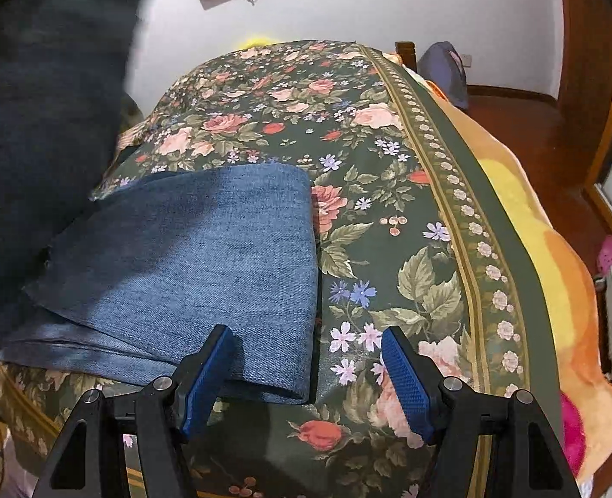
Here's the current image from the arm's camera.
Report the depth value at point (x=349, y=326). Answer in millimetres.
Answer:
133 millimetres
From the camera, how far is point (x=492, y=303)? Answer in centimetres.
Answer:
12.0 centimetres
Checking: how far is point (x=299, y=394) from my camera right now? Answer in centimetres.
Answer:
10.6 centimetres
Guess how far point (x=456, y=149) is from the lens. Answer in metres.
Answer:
0.218 metres
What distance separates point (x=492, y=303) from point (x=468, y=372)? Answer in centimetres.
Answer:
4.2 centimetres
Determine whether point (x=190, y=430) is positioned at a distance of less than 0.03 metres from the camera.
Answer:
Nope
